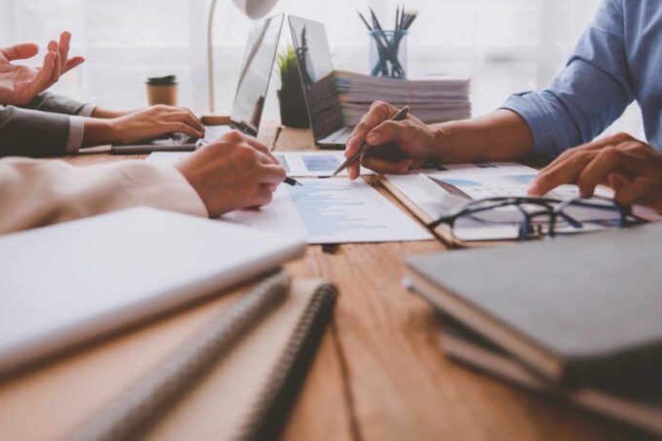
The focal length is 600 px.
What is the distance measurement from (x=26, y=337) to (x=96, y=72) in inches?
103

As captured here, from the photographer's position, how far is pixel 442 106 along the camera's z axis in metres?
1.50

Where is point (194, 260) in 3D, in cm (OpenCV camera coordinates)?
(-10, 3, 43)

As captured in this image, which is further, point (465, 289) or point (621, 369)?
point (465, 289)

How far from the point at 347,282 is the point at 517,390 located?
21 cm

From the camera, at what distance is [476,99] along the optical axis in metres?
2.94

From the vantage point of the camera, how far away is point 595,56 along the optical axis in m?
1.35

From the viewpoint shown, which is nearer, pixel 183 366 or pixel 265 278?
pixel 183 366

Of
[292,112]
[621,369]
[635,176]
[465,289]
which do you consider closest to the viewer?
[621,369]

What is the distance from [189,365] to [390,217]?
49 cm

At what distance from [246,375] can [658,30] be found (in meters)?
1.27

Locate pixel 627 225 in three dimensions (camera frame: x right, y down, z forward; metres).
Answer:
(0.34, 0.01, 0.68)

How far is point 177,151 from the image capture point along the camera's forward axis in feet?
4.34

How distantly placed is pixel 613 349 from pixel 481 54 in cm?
270

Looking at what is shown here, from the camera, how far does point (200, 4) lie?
8.71 ft

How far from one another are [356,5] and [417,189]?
205cm

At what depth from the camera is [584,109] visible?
4.27 ft

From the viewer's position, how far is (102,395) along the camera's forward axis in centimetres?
28

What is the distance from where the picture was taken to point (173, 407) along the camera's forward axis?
0.31m

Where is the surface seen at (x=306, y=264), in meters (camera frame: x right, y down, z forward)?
(-0.02, 0.04, 0.60)

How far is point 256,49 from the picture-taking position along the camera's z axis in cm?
176

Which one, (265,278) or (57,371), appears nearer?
(57,371)

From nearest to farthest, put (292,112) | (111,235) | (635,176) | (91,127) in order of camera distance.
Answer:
(111,235), (635,176), (91,127), (292,112)
